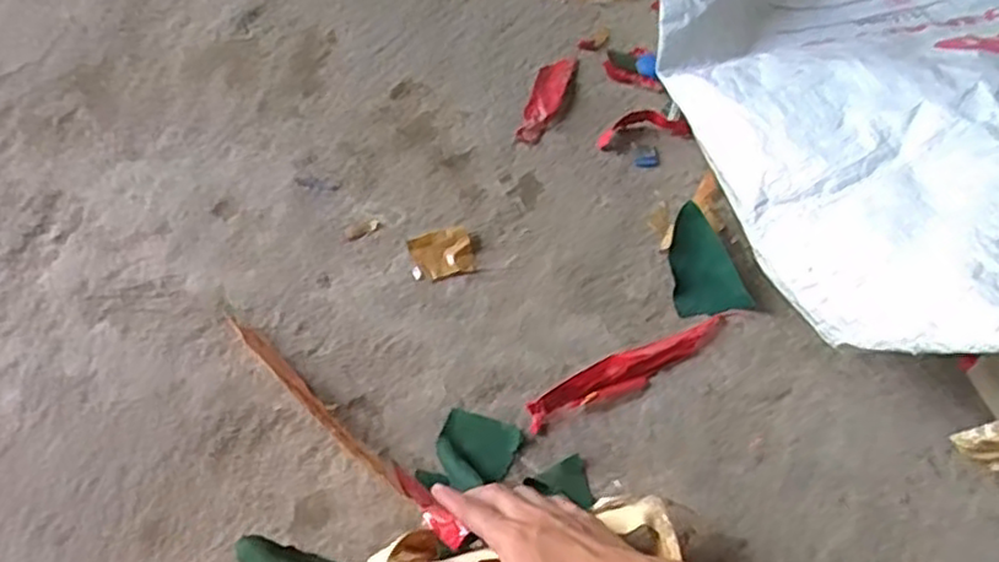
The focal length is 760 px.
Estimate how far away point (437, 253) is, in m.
0.61
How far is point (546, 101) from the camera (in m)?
0.67
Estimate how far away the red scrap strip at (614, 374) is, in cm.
56.2
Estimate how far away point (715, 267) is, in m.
0.59
